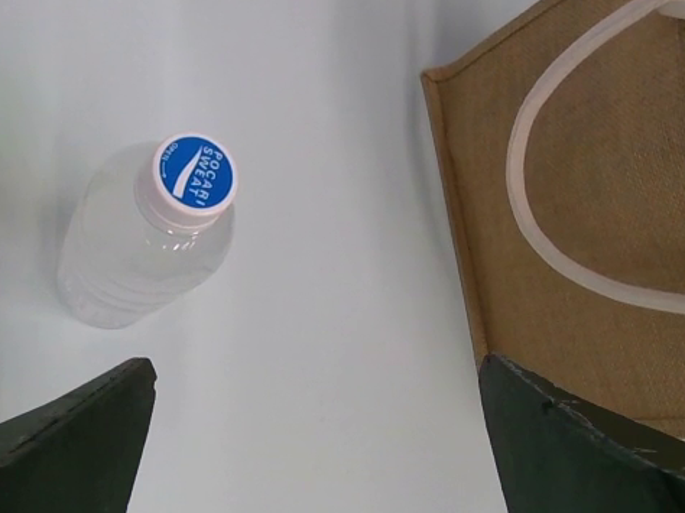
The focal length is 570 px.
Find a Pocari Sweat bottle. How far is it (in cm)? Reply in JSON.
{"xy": [151, 230], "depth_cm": 20.0}
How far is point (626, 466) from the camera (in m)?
0.08
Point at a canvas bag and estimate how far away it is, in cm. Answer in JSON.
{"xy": [642, 174], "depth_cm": 33.5}
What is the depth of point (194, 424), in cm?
37.6
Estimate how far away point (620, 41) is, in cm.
33.3
